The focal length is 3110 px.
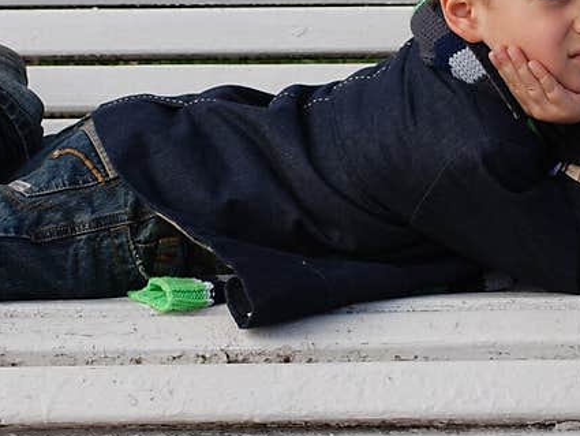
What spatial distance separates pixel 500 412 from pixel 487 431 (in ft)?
0.18

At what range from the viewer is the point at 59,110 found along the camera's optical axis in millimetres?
5775

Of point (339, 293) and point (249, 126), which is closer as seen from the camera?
point (339, 293)

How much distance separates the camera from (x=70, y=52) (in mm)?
5757

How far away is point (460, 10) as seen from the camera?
180 inches

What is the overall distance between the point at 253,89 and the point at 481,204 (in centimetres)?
124

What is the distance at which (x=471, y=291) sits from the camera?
465 cm

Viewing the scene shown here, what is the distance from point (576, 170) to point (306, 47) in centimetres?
136

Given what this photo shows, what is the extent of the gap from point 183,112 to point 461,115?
728 mm

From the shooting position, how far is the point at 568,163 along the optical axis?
452 centimetres

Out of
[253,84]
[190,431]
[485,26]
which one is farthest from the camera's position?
[253,84]

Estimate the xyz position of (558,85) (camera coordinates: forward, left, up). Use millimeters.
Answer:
(4366, -377, 186)

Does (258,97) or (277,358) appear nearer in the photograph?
(277,358)

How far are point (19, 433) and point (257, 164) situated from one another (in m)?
1.15

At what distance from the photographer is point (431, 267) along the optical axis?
15.0 ft

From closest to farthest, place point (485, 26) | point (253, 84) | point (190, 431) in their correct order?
1. point (190, 431)
2. point (485, 26)
3. point (253, 84)

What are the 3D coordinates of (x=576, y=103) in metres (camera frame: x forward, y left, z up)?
(4.38, -0.40, 0.16)

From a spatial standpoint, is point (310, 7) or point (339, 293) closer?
point (339, 293)

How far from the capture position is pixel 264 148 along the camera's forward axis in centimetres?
481

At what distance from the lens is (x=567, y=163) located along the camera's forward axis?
452cm

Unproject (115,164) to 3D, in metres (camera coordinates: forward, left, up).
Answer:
(4.75, 0.27, 0.08)

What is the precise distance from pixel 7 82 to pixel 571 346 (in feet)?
5.29

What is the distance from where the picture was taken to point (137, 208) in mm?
4816
